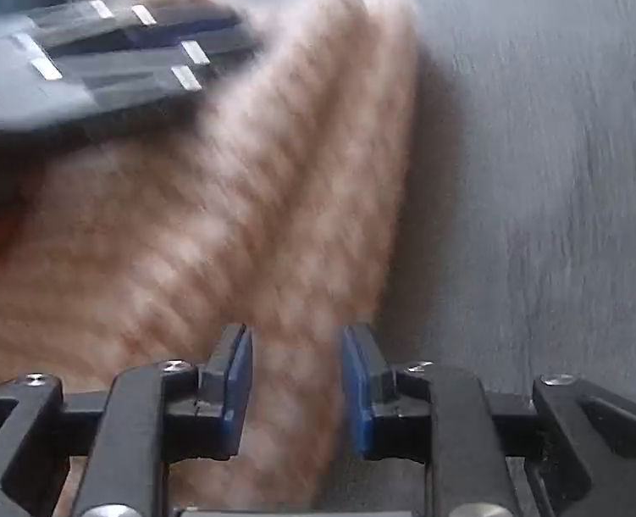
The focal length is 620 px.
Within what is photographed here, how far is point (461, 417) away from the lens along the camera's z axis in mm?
83

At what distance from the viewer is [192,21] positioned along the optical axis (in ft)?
0.89

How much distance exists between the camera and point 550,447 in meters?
0.08

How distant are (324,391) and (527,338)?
0.05 m

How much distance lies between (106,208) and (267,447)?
0.358 feet

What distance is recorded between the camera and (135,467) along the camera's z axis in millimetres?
68

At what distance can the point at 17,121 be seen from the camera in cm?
20.2

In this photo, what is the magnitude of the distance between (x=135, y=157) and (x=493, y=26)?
141mm

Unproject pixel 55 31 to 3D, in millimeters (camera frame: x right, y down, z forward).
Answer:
(-115, -97, 250)

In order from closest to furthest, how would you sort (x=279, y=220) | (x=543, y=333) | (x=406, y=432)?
(x=406, y=432)
(x=543, y=333)
(x=279, y=220)

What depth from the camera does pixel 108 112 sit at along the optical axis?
0.21 metres

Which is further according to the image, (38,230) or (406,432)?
(38,230)

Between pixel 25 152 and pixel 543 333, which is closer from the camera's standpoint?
pixel 543 333

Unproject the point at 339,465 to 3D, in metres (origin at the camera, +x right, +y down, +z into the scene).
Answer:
(0.006, 0.056, 0.165)

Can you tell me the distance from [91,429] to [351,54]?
0.18m

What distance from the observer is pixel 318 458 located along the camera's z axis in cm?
16.0

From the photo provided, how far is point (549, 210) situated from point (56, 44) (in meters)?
0.21

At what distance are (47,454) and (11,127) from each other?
0.523ft

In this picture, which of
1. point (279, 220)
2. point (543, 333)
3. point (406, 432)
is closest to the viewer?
point (406, 432)

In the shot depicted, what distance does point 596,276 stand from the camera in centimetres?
15.0

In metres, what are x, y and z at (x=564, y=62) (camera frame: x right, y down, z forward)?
(0.081, -0.062, 0.190)

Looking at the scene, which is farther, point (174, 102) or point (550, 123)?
point (174, 102)

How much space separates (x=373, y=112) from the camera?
21.6 centimetres
